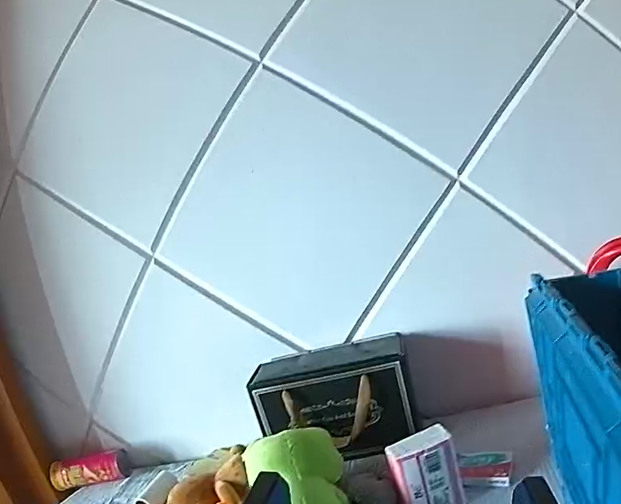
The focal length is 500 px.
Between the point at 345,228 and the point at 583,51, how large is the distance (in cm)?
57.5

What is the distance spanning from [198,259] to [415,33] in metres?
0.58

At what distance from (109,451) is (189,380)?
0.27 m

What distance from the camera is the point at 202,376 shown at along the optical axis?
1.00 metres

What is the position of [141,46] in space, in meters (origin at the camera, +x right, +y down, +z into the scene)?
(-0.351, -0.428, 0.927)

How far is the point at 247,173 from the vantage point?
93.1 cm

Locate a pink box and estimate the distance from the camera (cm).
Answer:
[426, 472], 60.7 cm

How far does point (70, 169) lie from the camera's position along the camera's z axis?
0.98 meters

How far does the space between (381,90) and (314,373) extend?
51.5 cm

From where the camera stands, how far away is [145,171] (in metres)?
0.96

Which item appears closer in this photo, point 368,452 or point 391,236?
point 368,452

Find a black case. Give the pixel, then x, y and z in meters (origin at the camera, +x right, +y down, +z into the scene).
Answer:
(335, 403), at (0.040, 0.257, 0.825)

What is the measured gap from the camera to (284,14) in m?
0.88

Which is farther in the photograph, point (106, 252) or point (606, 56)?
point (106, 252)

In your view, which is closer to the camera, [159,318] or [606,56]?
[606,56]

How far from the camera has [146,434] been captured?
41.10 inches

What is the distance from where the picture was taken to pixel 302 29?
2.887ft

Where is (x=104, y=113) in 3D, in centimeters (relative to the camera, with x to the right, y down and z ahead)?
(-43.0, -29.9, 95.7)

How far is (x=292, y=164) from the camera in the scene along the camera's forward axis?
0.92 m
